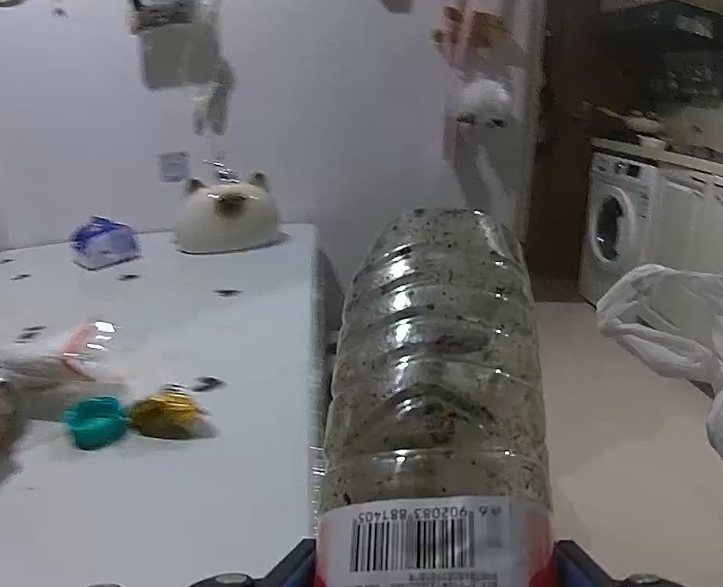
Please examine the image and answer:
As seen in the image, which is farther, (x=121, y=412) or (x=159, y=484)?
(x=121, y=412)

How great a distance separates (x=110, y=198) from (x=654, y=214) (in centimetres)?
225.4

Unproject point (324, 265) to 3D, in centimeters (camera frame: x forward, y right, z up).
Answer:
(115.8, -7.4, 5.6)

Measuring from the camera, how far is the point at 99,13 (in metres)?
0.98

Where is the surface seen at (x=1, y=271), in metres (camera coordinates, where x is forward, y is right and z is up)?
(0.940, -0.659, 0.075)

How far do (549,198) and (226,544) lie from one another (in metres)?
3.25

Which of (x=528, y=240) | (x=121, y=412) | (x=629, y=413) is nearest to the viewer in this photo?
(x=121, y=412)

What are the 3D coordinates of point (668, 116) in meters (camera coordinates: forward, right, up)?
(3.003, 1.712, 1.116)

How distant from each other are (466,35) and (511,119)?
7.47 inches

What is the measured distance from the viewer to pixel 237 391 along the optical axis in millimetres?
482

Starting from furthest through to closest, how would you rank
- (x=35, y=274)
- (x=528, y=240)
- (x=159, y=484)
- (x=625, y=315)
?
(x=528, y=240), (x=35, y=274), (x=159, y=484), (x=625, y=315)

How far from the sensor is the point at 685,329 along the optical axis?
220mm

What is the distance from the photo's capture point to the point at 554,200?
10.717ft

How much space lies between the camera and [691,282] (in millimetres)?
214

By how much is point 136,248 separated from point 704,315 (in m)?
0.88

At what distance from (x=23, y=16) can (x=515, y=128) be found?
3.374 ft

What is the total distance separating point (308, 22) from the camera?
1.03 m

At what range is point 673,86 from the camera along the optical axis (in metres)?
2.88

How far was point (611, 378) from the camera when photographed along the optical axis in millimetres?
2206

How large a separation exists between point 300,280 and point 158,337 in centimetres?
23.3

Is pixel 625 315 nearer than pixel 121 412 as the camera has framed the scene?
Yes

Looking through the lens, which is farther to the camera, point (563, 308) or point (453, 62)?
point (563, 308)

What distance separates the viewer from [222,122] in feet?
3.53
